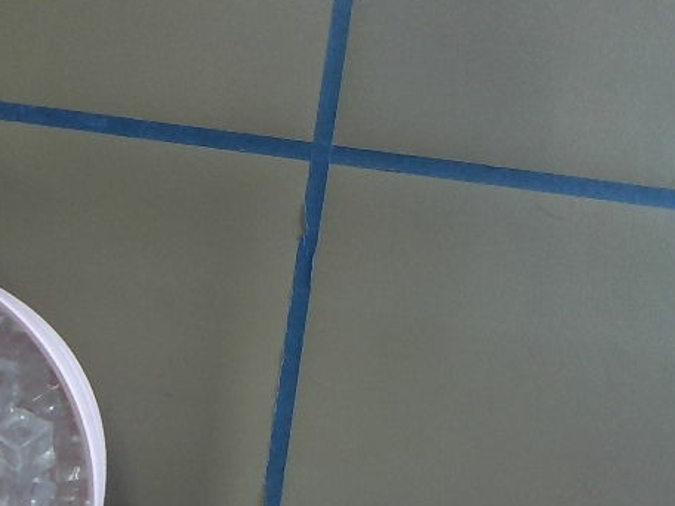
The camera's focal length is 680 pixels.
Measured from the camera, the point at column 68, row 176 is 360 millimeters away.
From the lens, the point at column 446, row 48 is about 367 millimeters away.
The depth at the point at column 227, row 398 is 361 millimeters.
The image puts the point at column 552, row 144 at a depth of 368 millimeters.
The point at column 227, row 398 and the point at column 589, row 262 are 204 millimeters apart.
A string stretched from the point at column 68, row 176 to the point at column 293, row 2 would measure 152 millimeters.
